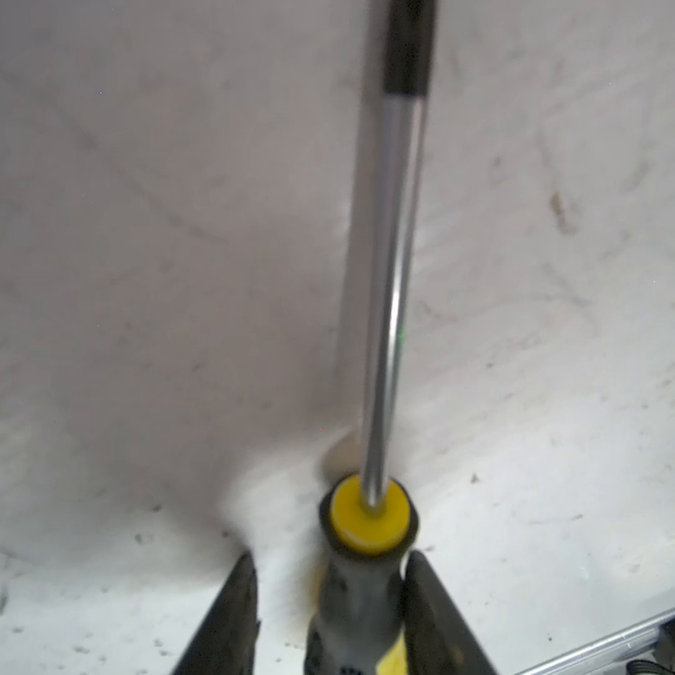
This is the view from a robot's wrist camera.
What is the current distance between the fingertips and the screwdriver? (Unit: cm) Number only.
1.7
